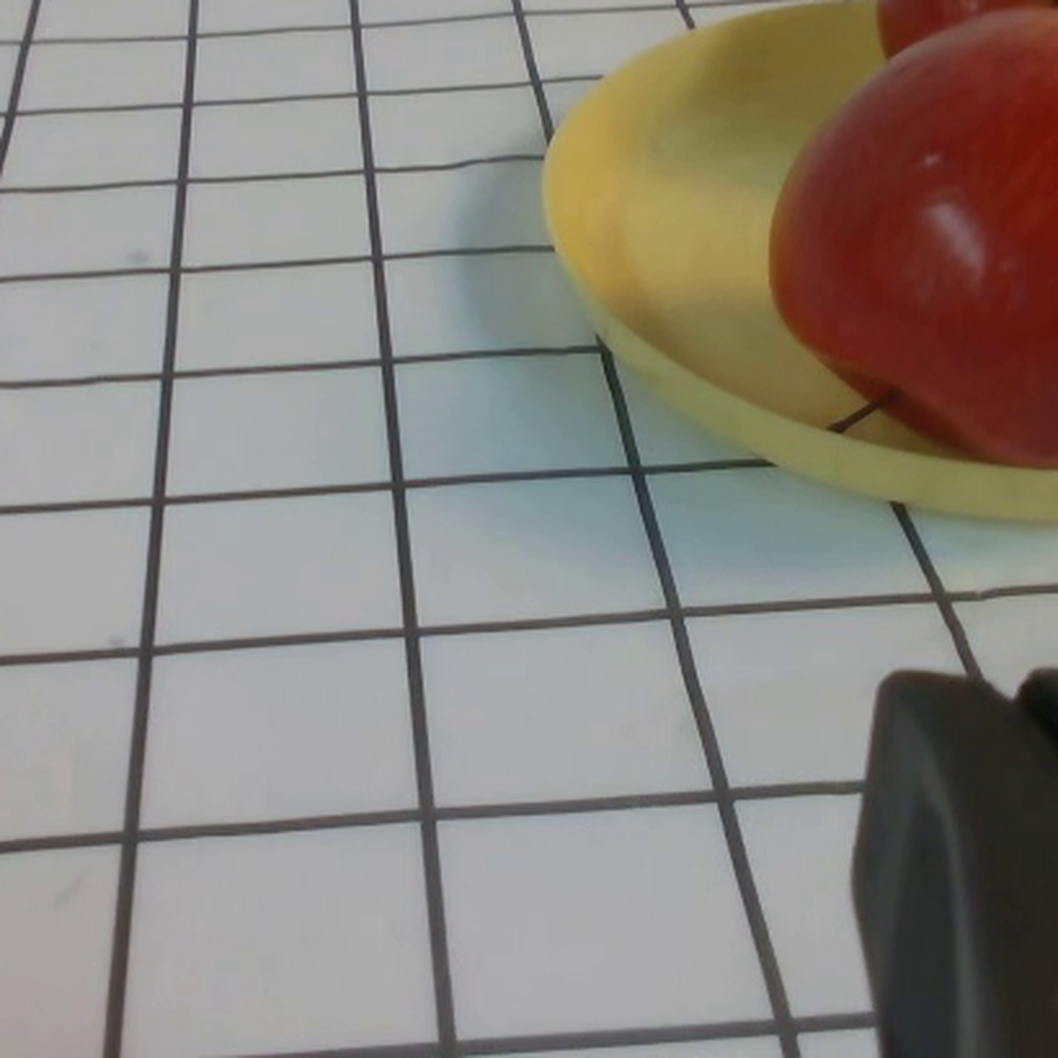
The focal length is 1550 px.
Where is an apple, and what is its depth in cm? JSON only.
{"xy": [1002, 238], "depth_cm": 24.7}
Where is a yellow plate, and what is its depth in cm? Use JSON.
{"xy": [669, 166], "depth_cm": 37.4}
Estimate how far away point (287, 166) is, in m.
0.39
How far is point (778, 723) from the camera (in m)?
0.26
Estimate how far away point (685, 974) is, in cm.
22.5
